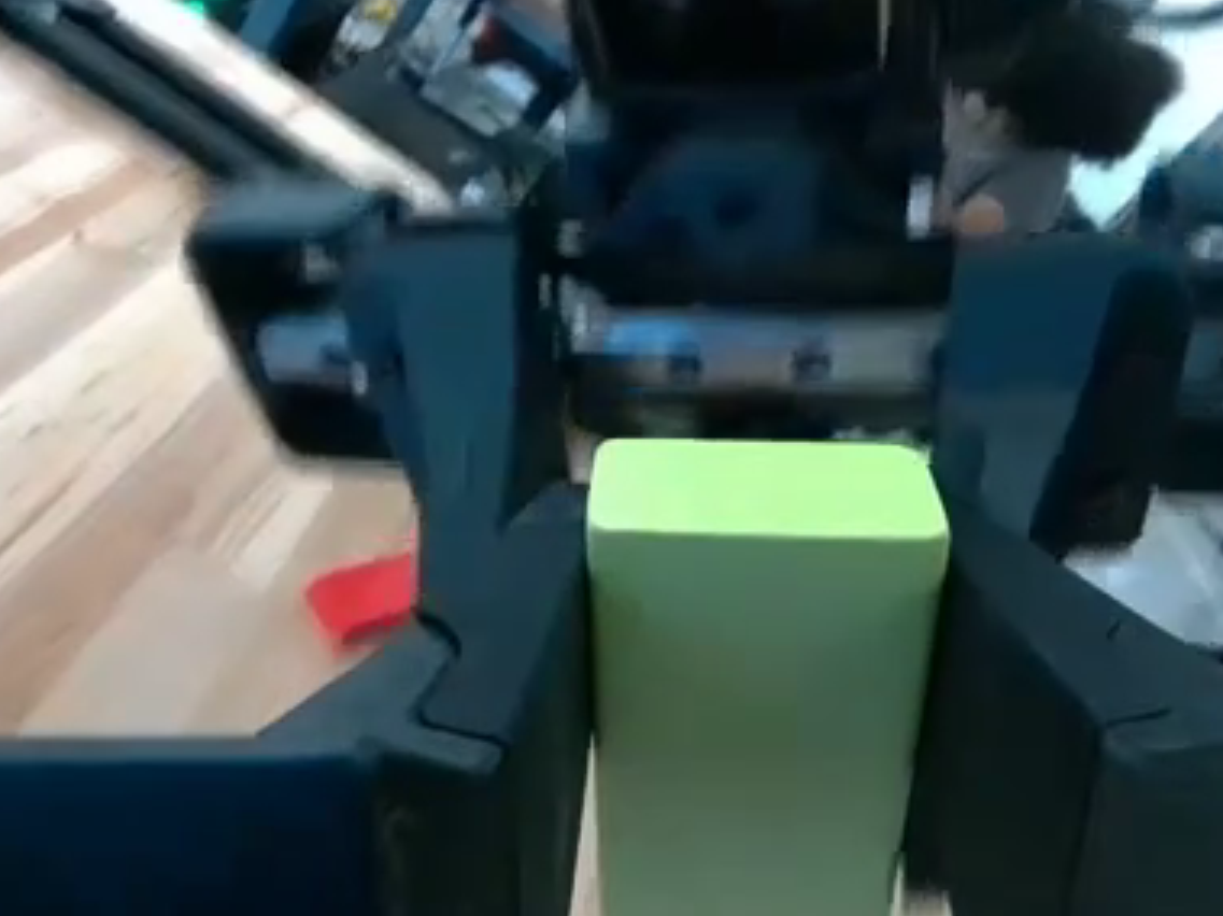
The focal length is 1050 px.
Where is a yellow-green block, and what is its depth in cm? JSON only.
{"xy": [766, 553], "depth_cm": 8.5}
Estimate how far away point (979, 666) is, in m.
0.08
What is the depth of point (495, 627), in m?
0.07
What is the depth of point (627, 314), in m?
0.17
